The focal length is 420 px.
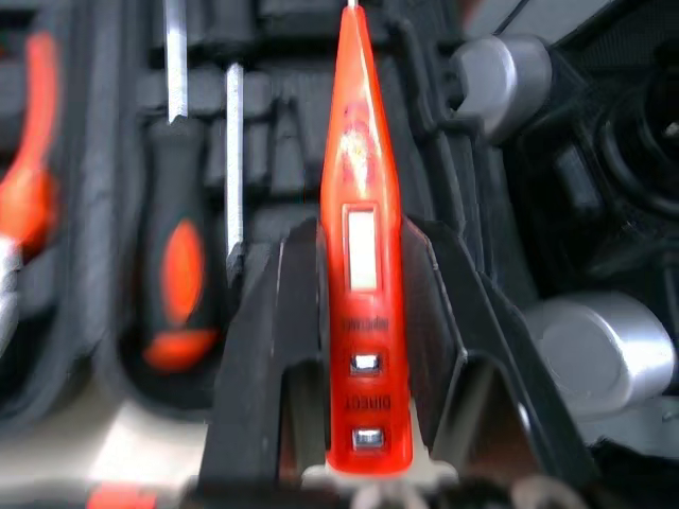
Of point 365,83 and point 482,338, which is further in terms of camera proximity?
point 365,83

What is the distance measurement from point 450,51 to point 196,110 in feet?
0.40

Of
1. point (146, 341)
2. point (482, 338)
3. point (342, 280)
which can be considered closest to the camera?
point (482, 338)

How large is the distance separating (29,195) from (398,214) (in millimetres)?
136

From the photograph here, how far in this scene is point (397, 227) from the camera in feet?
0.29

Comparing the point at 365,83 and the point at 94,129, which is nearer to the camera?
the point at 365,83

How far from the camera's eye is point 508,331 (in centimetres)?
6.0

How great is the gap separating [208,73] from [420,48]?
0.311ft

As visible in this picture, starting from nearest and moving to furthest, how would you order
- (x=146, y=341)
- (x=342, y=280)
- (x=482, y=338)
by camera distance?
(x=482, y=338) → (x=342, y=280) → (x=146, y=341)

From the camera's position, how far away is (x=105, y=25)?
0.557 feet

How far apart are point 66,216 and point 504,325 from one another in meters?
0.15

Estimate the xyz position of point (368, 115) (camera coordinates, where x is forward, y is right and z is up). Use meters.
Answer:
(0.095, 0.006, 0.032)

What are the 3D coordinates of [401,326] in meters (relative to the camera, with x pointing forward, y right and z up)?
(0.082, 0.012, -0.014)

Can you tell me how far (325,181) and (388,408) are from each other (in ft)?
0.16

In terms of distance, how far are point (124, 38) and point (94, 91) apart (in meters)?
0.03

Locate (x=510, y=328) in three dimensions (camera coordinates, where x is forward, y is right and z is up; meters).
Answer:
(0.061, 0.025, -0.011)

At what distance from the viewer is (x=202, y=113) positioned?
167mm

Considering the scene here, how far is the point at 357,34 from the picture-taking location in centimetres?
10.3

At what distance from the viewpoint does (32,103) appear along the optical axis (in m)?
0.16

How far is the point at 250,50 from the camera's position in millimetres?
176

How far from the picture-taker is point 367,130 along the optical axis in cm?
9.4

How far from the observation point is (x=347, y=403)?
0.08 m

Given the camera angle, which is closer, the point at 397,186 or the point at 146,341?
the point at 397,186
